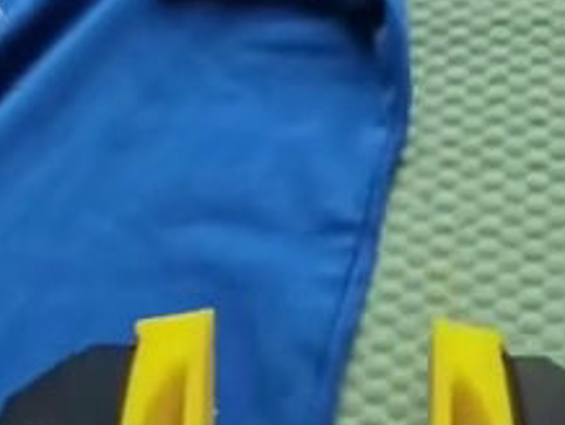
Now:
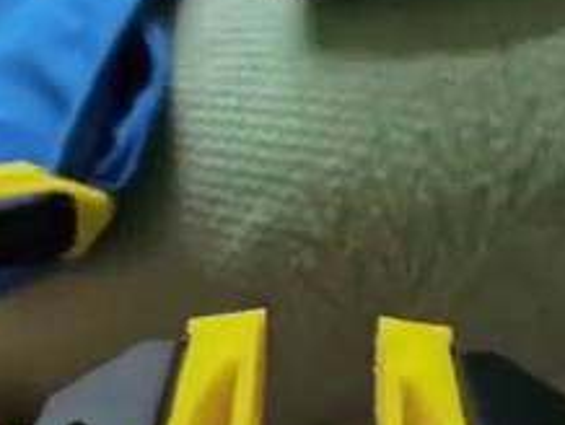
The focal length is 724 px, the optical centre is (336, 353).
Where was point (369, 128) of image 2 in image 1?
out of view
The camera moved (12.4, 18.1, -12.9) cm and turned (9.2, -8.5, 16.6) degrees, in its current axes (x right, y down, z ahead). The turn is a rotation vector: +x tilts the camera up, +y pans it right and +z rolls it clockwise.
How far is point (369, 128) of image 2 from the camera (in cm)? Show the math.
In image 1: out of view, so can't triangulate
Estimated depth ≈ 27.0 cm
